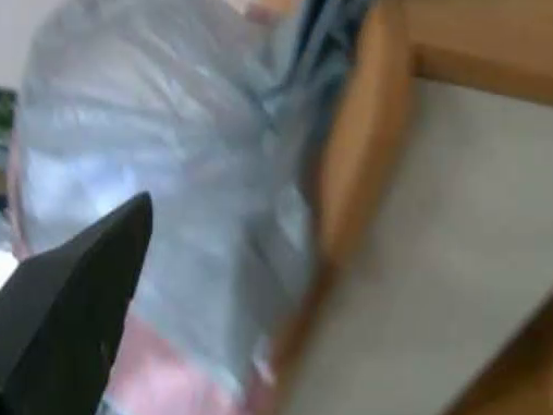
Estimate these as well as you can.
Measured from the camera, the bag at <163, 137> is 27 centimeters away.
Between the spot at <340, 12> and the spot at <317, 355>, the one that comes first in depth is the spot at <340, 12>.
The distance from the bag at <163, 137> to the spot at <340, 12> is 10 centimeters.
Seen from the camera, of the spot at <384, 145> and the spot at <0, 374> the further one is the spot at <384, 145>.
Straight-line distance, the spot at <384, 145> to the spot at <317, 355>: 18 centimeters.
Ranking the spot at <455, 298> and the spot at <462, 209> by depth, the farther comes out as the spot at <455, 298>.
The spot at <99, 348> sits 10 centimeters from the camera.
